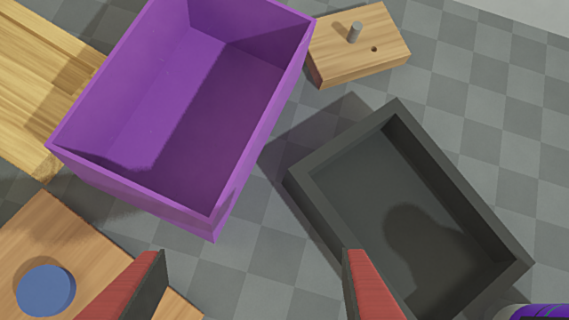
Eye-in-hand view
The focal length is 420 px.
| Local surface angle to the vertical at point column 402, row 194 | 90 deg |
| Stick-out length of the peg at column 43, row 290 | 0.01 m |
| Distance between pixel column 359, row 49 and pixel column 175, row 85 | 0.12 m |
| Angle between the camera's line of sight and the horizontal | 69 deg |
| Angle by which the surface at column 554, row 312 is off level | 90 deg |
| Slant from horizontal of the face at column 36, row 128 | 0 deg |
